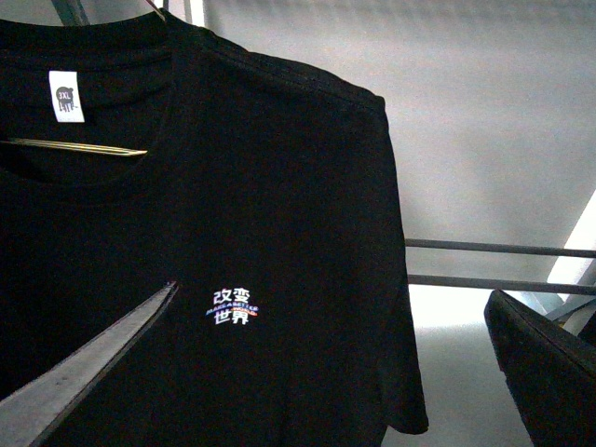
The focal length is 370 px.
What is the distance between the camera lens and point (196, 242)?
0.28 metres

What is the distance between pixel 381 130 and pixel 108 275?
22.9 cm

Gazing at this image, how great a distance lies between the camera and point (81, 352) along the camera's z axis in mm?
72

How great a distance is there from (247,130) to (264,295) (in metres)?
0.14

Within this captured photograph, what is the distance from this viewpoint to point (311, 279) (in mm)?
323

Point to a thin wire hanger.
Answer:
[74,148]

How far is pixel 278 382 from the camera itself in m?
0.36

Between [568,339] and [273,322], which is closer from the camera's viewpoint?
[568,339]

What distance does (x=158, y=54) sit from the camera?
241 mm

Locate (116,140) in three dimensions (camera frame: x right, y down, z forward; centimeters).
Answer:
(-13.0, -6.4, 26.5)

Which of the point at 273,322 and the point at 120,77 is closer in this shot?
the point at 120,77

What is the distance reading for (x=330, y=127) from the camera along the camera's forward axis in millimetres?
260

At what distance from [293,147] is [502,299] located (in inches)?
7.60

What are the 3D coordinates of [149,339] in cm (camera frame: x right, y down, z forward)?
(-3.2, 2.4, 8.0)

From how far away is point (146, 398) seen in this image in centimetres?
8.3

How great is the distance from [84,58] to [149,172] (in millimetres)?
86

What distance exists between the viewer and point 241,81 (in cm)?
23.5

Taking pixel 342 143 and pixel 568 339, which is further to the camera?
pixel 342 143
